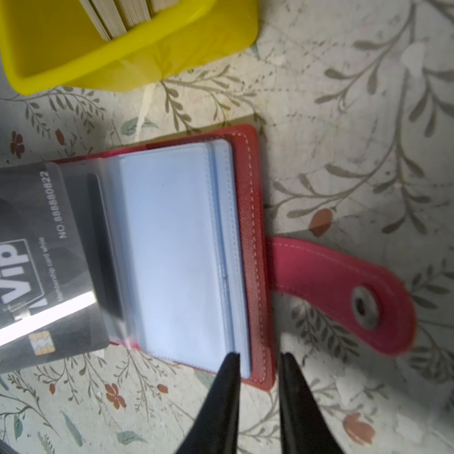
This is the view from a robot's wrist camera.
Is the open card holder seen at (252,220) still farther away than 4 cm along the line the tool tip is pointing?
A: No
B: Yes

A

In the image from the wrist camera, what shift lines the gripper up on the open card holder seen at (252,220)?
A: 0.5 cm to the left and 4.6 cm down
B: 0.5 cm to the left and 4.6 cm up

B

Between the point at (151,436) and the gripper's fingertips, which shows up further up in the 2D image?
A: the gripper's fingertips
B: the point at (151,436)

A

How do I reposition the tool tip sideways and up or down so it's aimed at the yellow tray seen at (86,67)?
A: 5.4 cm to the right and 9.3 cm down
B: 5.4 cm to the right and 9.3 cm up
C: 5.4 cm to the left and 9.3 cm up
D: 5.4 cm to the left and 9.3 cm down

C

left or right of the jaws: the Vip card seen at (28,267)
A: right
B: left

B

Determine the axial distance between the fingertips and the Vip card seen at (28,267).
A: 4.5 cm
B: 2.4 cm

B

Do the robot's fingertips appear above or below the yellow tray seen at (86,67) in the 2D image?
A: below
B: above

A

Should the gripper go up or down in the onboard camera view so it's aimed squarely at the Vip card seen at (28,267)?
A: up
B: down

A

